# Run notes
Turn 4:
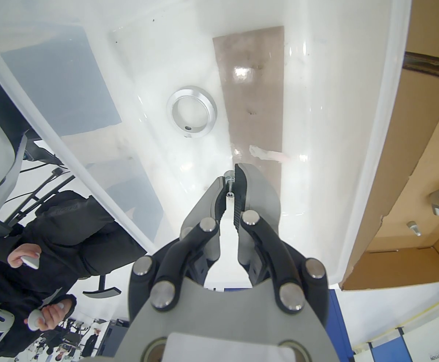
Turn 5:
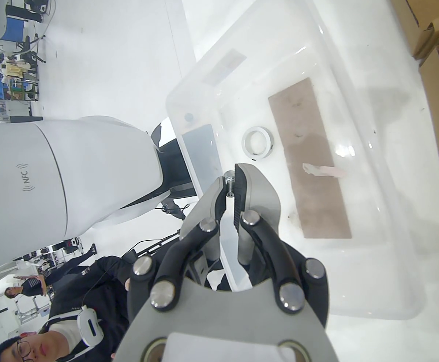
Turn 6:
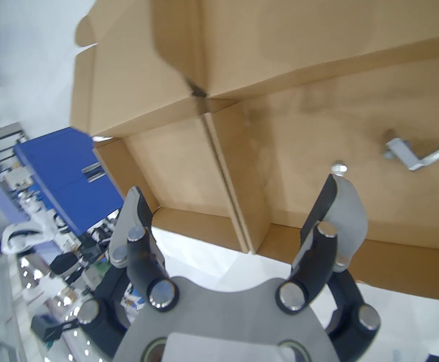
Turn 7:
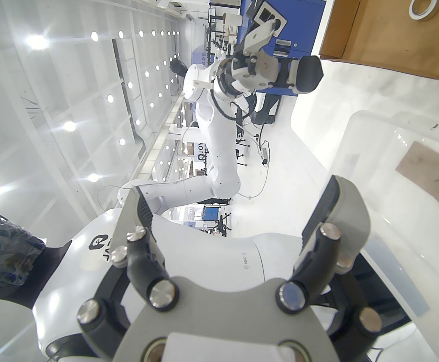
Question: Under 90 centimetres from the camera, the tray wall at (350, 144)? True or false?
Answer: True

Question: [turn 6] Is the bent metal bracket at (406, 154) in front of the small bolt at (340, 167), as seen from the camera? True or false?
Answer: True

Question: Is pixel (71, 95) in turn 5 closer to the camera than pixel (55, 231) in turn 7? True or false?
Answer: True

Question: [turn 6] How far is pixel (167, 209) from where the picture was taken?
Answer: Roughly 45.8 centimetres

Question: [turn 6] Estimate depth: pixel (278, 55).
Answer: Roughly 10.9 centimetres

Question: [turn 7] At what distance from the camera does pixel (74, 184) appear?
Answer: Roughly 336.0 centimetres

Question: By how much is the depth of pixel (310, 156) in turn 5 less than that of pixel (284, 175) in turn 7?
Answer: 185.6 centimetres

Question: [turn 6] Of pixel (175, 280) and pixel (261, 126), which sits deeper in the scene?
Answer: Pixel (261, 126)

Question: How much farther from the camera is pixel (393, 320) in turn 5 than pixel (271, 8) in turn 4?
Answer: 8.2 centimetres

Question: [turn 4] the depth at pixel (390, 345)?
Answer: Roughly 227.7 centimetres

